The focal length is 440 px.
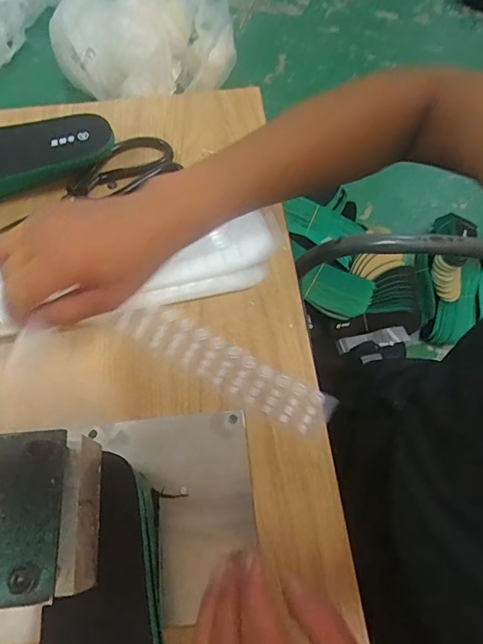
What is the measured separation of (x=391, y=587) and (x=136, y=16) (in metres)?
1.350

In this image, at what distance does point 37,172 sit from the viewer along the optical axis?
42.5 centimetres

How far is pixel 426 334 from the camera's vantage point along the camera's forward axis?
1.141 meters

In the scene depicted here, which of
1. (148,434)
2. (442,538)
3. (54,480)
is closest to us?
(54,480)

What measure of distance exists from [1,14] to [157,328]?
1569 mm

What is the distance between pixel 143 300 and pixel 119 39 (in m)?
1.148

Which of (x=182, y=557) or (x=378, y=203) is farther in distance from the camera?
(x=378, y=203)

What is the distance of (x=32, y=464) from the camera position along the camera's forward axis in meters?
0.228

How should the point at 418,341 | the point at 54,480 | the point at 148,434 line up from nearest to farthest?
the point at 54,480
the point at 148,434
the point at 418,341

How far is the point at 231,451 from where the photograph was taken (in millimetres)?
355

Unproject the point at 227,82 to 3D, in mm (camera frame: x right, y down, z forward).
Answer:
(-45, -775, 1431)

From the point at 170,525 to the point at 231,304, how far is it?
0.191 m

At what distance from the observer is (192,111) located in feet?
1.648

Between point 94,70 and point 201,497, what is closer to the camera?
point 201,497

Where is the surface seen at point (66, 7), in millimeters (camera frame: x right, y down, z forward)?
(-503, -905, 1273)

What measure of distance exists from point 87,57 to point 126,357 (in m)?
1.147

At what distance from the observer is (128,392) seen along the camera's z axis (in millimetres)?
380

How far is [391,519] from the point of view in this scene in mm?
471

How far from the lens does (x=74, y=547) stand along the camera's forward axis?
235 mm

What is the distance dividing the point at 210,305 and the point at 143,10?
1.105 metres

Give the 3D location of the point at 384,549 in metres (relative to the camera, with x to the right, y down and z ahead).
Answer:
(0.152, 0.242, 0.471)

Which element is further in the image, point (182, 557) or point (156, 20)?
point (156, 20)

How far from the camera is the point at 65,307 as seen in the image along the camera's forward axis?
29.1cm
